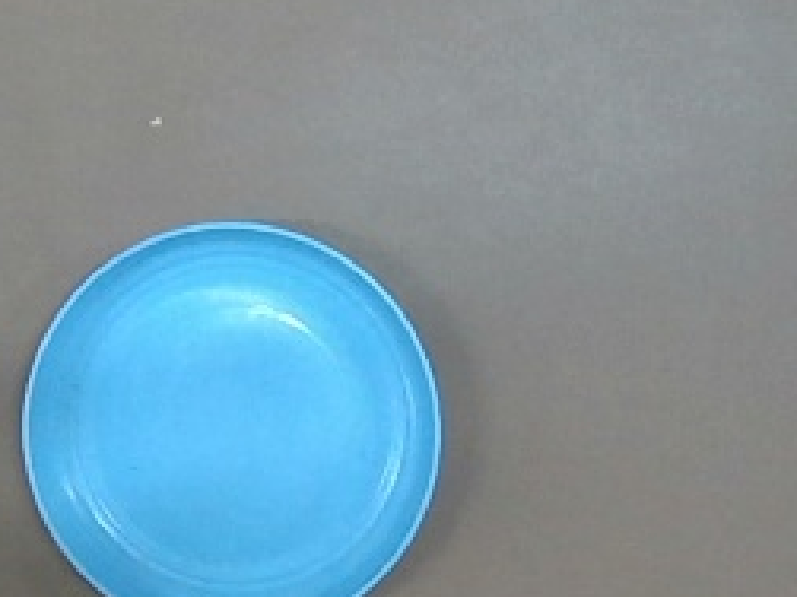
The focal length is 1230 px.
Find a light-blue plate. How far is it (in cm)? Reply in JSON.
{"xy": [230, 420], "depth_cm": 59.7}
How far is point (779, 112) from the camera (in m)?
0.583
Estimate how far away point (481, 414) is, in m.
0.596
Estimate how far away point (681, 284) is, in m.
0.589
